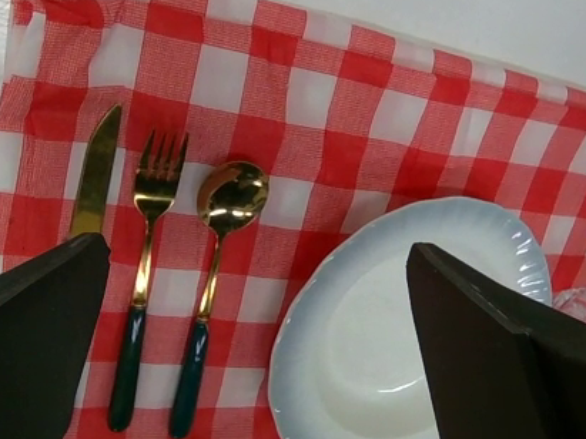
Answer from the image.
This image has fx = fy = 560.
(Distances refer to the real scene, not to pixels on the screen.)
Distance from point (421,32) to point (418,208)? 107 mm
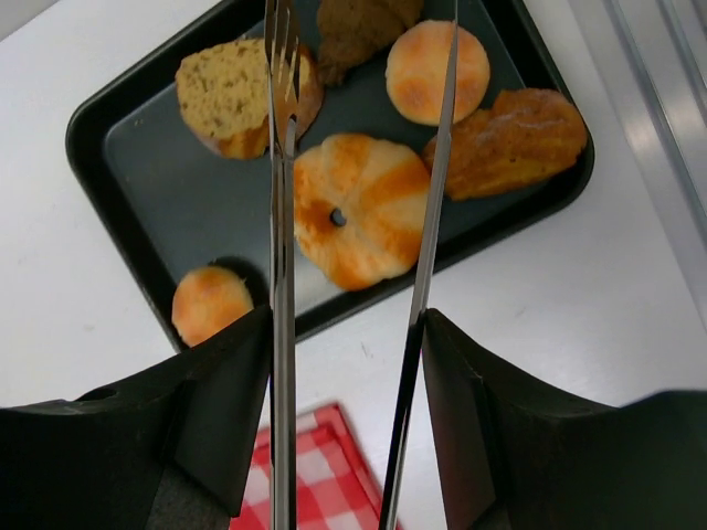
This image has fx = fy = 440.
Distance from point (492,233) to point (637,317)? 125 mm
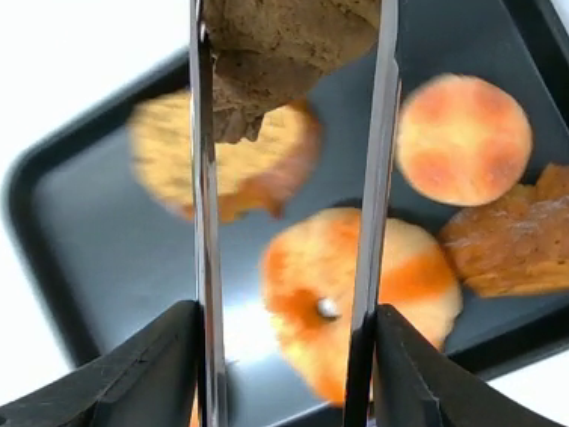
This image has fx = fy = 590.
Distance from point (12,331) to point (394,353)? 374 mm
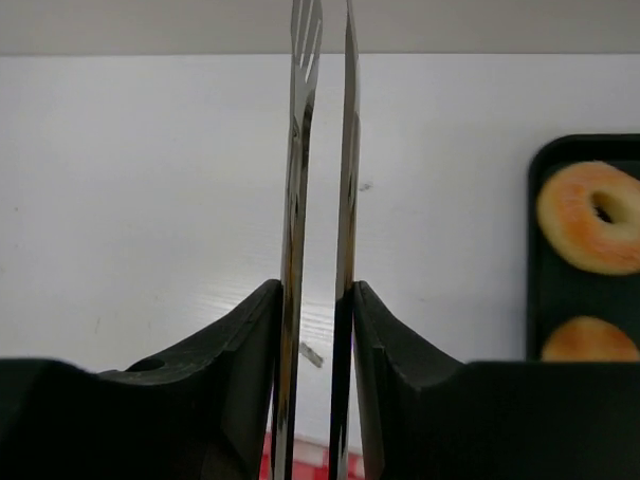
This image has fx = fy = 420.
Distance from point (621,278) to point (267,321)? 349 mm
